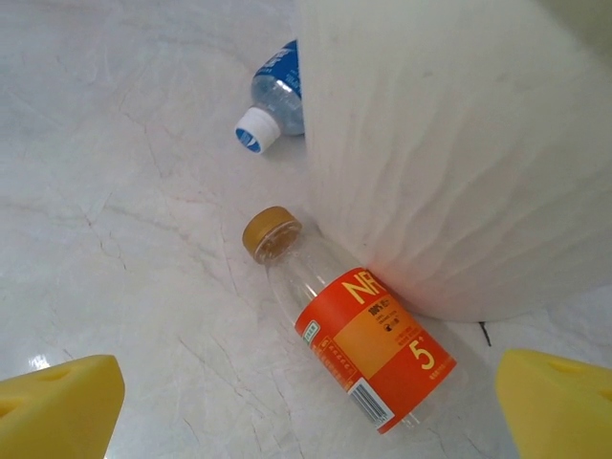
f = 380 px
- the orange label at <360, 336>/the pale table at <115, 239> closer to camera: The orange label.
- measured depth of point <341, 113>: 144 mm.
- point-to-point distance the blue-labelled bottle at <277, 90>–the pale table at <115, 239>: 169 mm.
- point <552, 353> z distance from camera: 253 mm.
